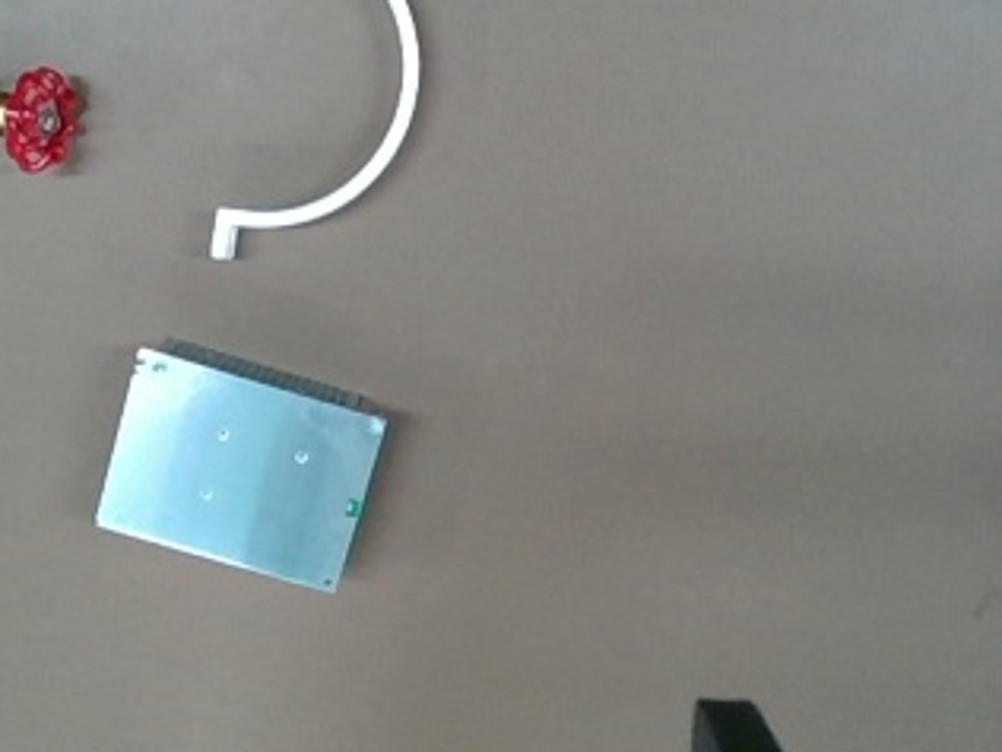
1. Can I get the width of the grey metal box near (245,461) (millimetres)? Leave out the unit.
130
